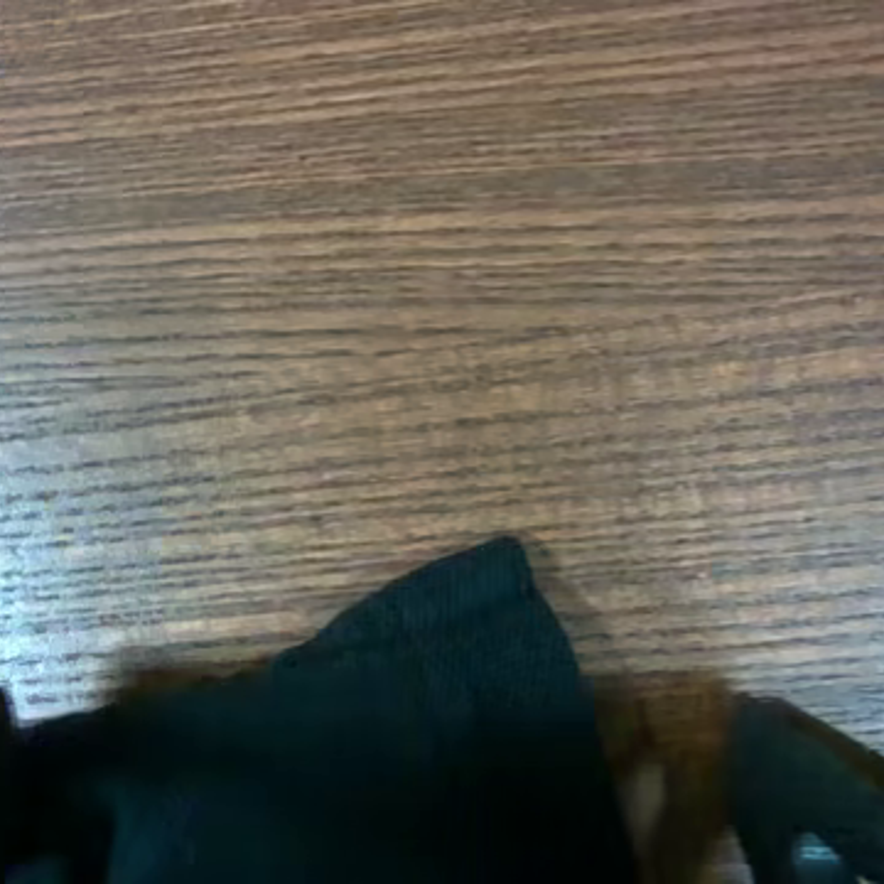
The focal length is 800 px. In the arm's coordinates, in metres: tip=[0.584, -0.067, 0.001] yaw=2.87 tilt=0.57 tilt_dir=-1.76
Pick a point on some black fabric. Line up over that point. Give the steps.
Black fabric: pixel (384, 762)
Going straight down, the gripper lands at: (391, 721)
Offset right in the picture ≈ -0.001 m
Offset up in the picture ≈ -0.005 m
Picture right, in the arm's axes = (cos(yaw), sin(yaw)) = (cos(2.87), sin(2.87)) = (-0.963, 0.268)
Picture up, in the arm's axes = (-sin(yaw), cos(yaw)) = (-0.268, -0.963)
Move = offset right × picture right + offset up × picture up = -0.001 × (-0.963, 0.268) + (-0.005) × (-0.268, -0.963) = (0.002, 0.005) m
Goal = tip + move = (0.584, -0.067) + (0.002, 0.005) = (0.586, -0.062) m
Distance to move = √(0.002² + 0.005²) = 0.005 m
Already lined up (within 0.02 m)? 0.005 < 0.02, so yes
